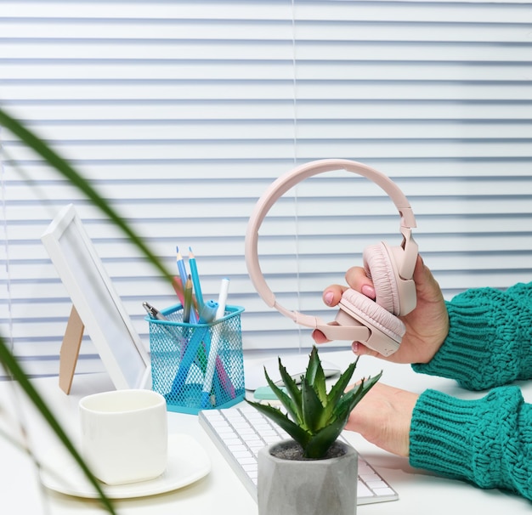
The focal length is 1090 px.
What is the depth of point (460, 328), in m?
1.140
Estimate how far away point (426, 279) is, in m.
1.120
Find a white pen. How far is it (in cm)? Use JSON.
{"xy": [215, 345], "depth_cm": 107.2}
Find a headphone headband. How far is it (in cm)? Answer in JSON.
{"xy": [280, 191], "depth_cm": 99.7}
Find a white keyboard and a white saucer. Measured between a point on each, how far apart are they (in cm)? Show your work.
White keyboard: pixel (262, 432), depth ≈ 97.1 cm
White saucer: pixel (170, 480), depth ≈ 87.1 cm
Offset in the image plane ≈ 7.6 cm
Depth offset = 97.1 - 87.1 = 10.0 cm
Distance = √(offset in the image plane² + depth offset²) = √(7.6² + 10.0²) = 12.6 cm
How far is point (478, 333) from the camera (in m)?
1.139
